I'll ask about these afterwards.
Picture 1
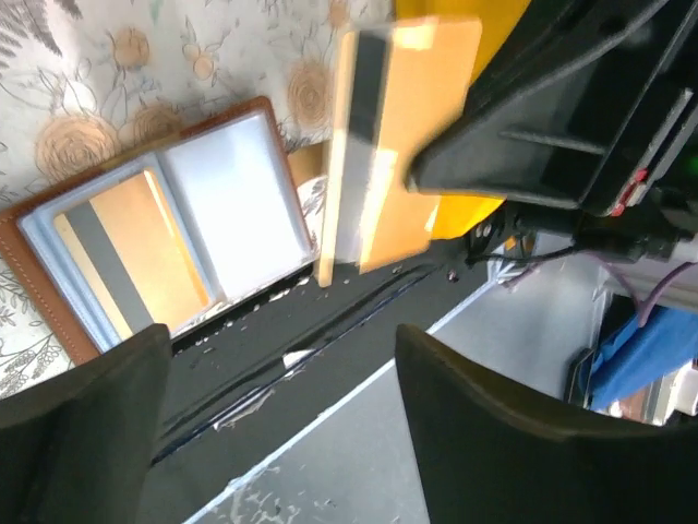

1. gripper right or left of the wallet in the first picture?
right
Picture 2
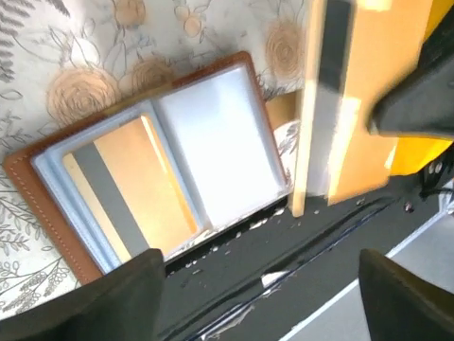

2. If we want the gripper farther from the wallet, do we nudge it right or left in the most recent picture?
right
